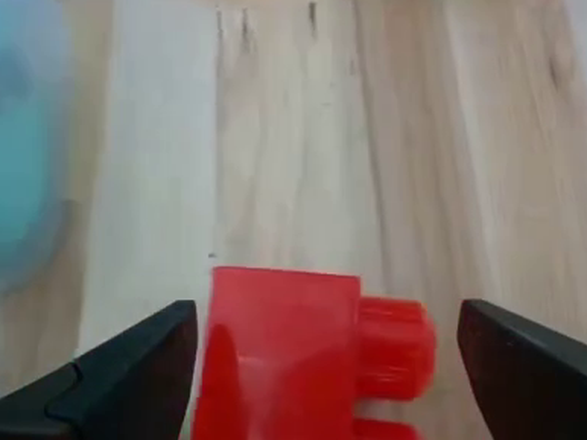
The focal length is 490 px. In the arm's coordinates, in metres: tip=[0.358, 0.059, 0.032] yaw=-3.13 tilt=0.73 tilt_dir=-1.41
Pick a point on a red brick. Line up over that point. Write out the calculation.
Red brick: pixel (303, 393)
Spot straight below the gripper: (338, 331)
Offset right in the image ≈ -0.009 m
Offset up in the image ≈ -0.014 m
Image right, in the arm's axes = (cos(yaw), sin(yaw)) = (cos(-3.13), sin(-3.13)) = (-1.000, -0.012)
Image up, in the arm's axes = (-sin(yaw), cos(yaw)) = (0.012, -1.000)
Move = offset right × image right + offset up × image up = -0.009 × (-1.000, -0.012) + (-0.014) × (0.012, -1.000) = (0.009, 0.014) m
New position = tip + move = (0.358, 0.059) + (0.009, 0.014) = (0.367, 0.073) m
Length of the move = √(0.009² + 0.014²) = 0.017 m
Lined up to begin with (within 0.02 m)? 0.017 < 0.02, so yes
